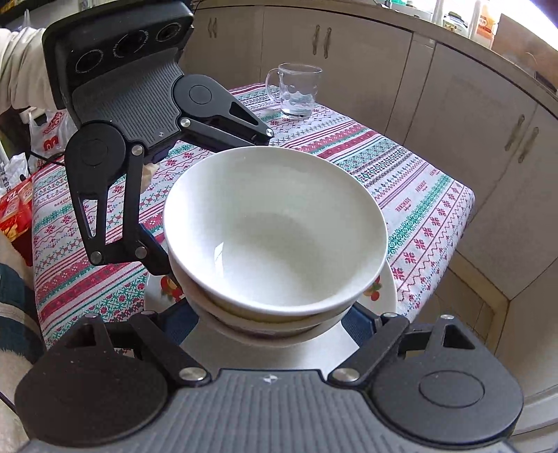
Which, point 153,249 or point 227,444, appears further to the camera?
point 153,249

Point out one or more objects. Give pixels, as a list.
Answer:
- glass mug (296, 91)
- plate (335, 345)

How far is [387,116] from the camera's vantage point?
84.7 cm

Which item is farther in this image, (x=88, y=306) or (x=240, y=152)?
(x=88, y=306)

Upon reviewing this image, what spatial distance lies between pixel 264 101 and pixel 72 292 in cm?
49.5

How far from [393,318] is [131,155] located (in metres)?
0.16

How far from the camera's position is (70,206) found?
0.909ft

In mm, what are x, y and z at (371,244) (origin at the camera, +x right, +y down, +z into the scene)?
(48, 2, 117)

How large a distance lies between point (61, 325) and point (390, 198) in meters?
0.41

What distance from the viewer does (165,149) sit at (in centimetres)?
15.2

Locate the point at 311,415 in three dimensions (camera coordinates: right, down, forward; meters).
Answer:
(0.009, 0.036, 0.044)

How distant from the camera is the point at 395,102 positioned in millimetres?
788

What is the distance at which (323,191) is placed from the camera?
148 mm

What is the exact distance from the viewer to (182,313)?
107 millimetres

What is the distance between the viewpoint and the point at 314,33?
2.738 feet

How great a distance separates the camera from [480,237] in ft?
2.52

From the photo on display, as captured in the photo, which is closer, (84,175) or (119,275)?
(84,175)

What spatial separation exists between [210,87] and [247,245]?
121mm
